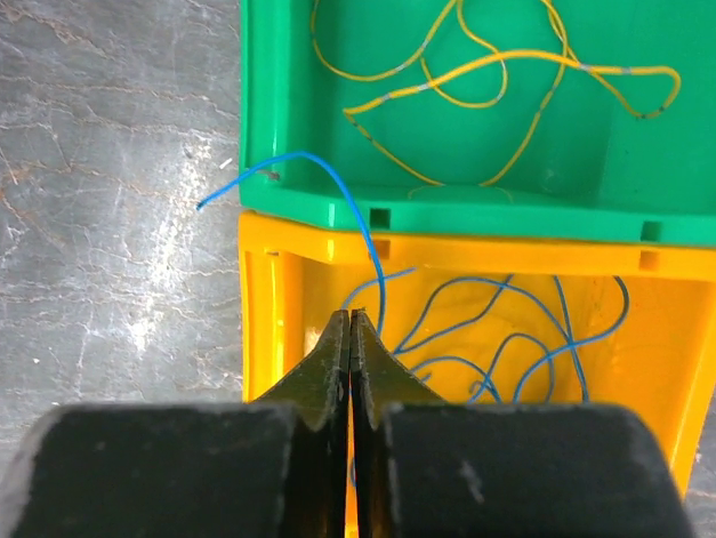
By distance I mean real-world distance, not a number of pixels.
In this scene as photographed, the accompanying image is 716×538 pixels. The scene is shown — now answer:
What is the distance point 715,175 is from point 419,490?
17.2cm

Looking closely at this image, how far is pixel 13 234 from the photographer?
218 millimetres

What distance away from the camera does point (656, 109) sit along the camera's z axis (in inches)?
7.05

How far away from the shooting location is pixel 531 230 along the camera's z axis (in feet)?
0.473

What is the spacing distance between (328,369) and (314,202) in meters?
0.068

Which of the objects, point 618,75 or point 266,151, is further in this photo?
point 618,75

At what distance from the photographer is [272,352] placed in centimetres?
18.6

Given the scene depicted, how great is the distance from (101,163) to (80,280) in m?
0.060

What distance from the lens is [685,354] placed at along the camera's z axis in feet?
0.519

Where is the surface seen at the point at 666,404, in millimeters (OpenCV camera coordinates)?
(116, 51, 166)

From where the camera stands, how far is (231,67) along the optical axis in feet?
0.668

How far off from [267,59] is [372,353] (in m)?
0.120

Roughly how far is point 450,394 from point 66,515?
0.222 m

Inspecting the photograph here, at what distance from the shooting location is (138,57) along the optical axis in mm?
202

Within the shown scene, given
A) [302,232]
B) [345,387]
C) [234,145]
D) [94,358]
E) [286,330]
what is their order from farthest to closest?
[94,358] > [234,145] > [286,330] > [302,232] > [345,387]

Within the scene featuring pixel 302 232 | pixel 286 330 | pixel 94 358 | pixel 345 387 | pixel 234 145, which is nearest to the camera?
pixel 345 387

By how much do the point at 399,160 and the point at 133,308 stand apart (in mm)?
154

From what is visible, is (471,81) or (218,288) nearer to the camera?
(471,81)

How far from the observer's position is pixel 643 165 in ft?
0.609

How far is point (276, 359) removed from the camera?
0.186 meters

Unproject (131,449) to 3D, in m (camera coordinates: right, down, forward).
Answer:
(-0.016, 0.013, 0.032)

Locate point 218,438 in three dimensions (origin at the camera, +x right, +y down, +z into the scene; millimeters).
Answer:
(-10, 12, 33)
